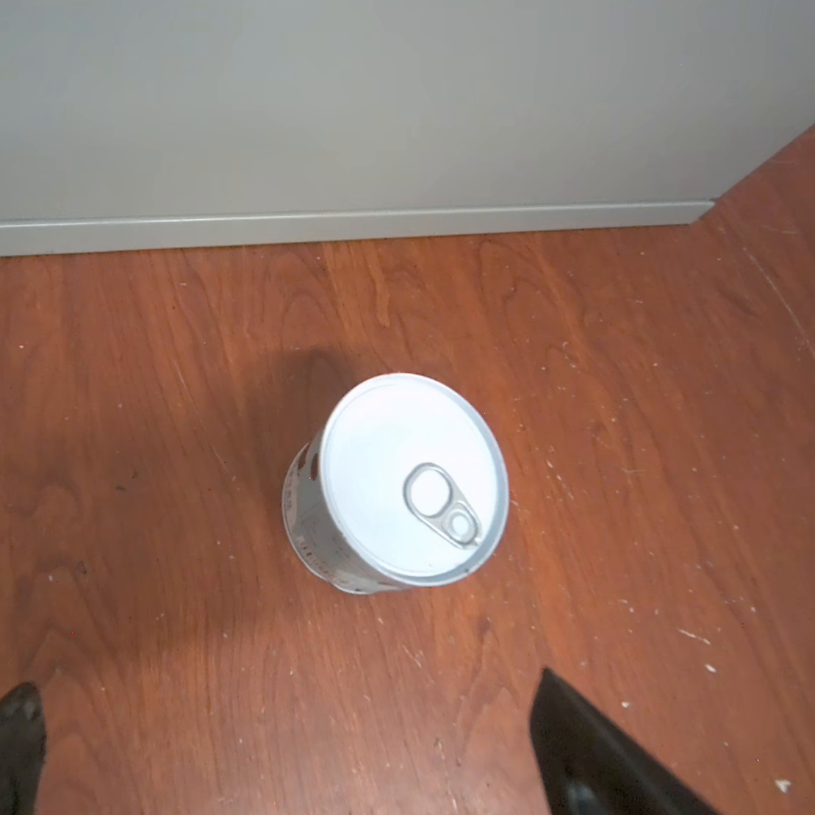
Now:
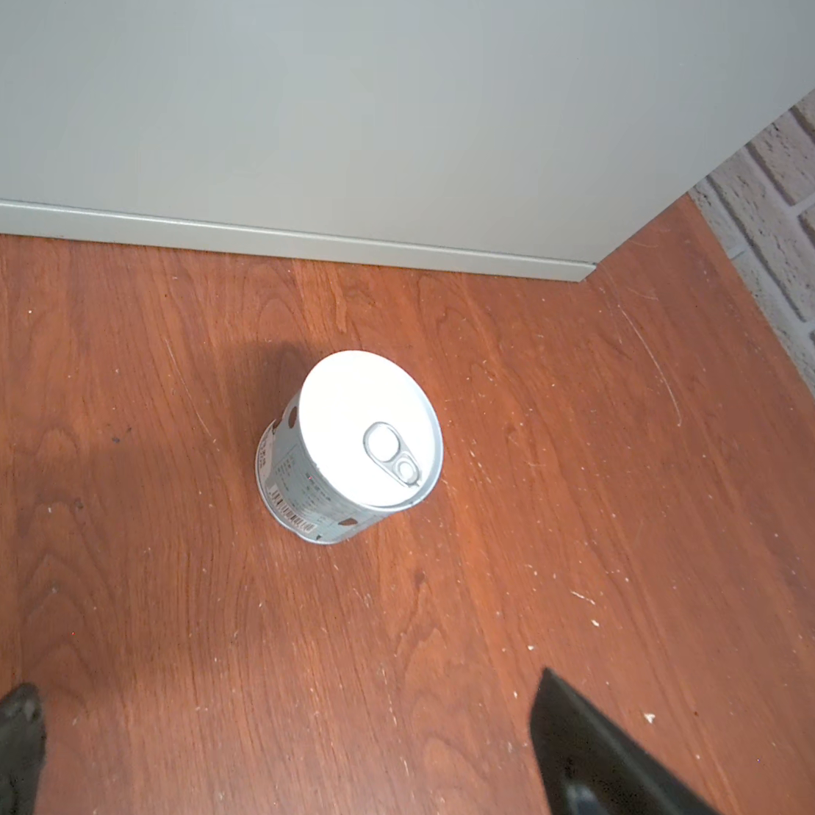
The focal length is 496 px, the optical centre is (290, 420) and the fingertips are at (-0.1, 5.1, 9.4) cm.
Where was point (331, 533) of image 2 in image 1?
[373, 588]
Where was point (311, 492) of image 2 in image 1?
[341, 558]
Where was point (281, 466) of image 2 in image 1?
[306, 518]
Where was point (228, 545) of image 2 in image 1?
[253, 603]
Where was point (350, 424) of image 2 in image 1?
[388, 472]
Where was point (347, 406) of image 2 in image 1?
[383, 450]
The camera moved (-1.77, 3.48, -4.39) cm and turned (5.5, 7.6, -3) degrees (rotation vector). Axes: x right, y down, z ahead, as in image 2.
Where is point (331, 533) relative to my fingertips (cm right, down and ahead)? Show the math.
Same point in image 1: (373, 588)
Lens distortion: small
With the camera's turn undone = (373, 588) rotated by (-5.5, -7.6, 3) degrees = (298, 643)
Parallax in y = 643 - 533 = 110 px
Pixels from centre = 643 - 420 = 223 px
Depth = (focal length * move down - pixels from centre * move ahead) / parallax = (496 * 3.48 - 223 * (-4.39)) / 110 = (1726.08 - (-978.97)) / 110 = 2705.05 / 110 = 24.6 cm
Right of the camera ≈ 2.1 cm
Down from the camera ≈ 5.2 cm
From the fingertips = (right, down, depth) - fingertips = (2.1, 5.2, 24.6) - (-0.1, 5.1, 9.4) = (2.2, 0.1, 15.2) cm
Would closing now pinch that exact spot? no
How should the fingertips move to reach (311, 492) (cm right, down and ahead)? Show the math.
Same point in image 1: (341, 558)
Lens distortion: small
With the camera's turn undone = (341, 558) rotated by (-5.5, -7.6, 3) degrees = (267, 611)
Parallax in y = 611 - 492 = 119 px
Pixels from centre = 611 - 420 = 191 px
Depth = (focal length * move down - pixels from centre * move ahead) / parallax = (496 * 3.48 - 191 * (-4.39)) / 119 = (1726.08 - (-838.49)) / 119 = 2564.57 / 119 = 21.6 cm
Right of the camera ≈ 0.9 cm
Down from the camera ≈ 2.9 cm
From the fingertips = (right, down, depth) - fingertips = (0.9, 2.9, 21.6) - (-0.1, 5.1, 9.4) = (1.0, -2.2, 12.2) cm
Would closing now pinch that exact spot? no
